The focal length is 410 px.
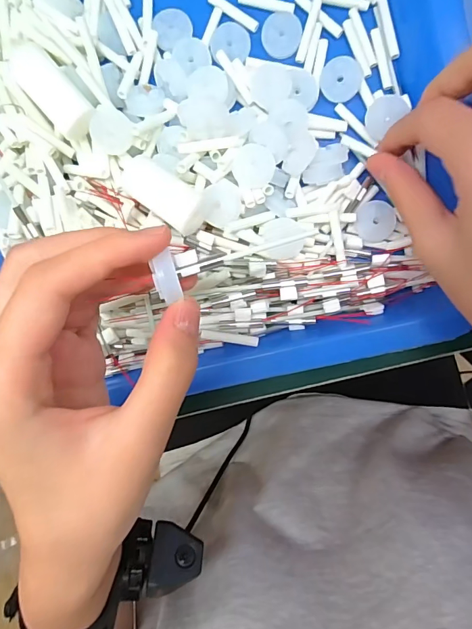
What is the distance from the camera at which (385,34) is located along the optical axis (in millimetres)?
210

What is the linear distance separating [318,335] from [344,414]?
24.0cm

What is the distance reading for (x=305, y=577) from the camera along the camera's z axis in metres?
0.24

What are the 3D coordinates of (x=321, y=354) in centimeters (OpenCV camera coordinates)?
(4.4, 2.1, 21.1)

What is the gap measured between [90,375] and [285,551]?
189mm

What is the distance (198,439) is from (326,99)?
1.284 feet

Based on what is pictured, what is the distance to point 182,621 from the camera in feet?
0.77

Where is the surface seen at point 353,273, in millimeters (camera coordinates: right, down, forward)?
(60, -21, 208)

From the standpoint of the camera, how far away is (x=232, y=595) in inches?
9.14

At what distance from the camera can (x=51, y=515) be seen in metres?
0.14

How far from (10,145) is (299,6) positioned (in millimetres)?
166

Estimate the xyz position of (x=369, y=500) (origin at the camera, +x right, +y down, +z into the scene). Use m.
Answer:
(0.097, 0.135, 0.295)

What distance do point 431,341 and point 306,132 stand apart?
4.83 inches

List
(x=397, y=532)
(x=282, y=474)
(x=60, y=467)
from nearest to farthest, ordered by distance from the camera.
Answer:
(x=60, y=467)
(x=397, y=532)
(x=282, y=474)

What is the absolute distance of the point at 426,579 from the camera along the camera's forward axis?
211 millimetres

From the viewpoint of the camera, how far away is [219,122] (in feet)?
0.64

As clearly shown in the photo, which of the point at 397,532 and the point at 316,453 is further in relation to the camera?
the point at 316,453

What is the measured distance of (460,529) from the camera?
9.48 inches

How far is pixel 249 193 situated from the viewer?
0.20 meters

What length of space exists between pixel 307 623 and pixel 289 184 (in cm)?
22.9

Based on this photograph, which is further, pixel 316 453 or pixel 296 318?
pixel 316 453

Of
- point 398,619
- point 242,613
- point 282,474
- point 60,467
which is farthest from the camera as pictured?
point 282,474

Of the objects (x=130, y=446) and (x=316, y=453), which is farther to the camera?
(x=316, y=453)
